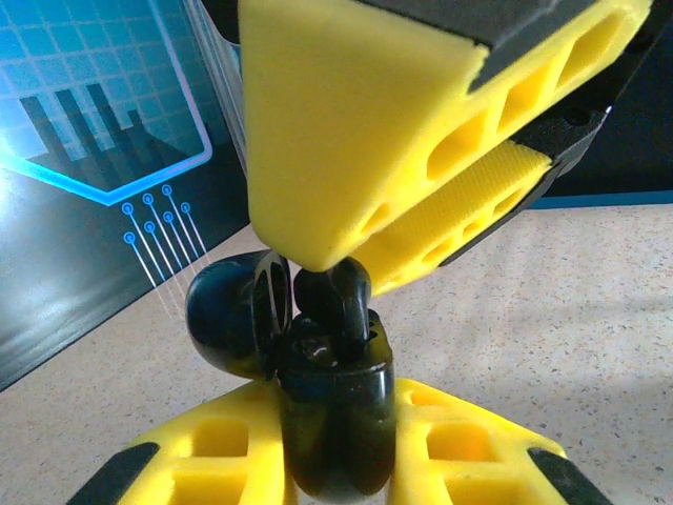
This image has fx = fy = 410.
- Tell me the distance between the spot at column 672, row 270 and the spot at column 216, row 202. I need it in cm.
- 64.3 cm.
- Tell me the distance between the spot at column 462, row 377 and the spot at column 17, row 361. I need it in cm.
- 50.9 cm.
- Tell me the distance between the spot at column 22, row 396 and the spot at column 93, row 277. I need it in cm.
- 16.6 cm.
- Checking: how far is the spot at column 672, row 270 from my camera right now? I need it in cm.
- 35.1 cm.
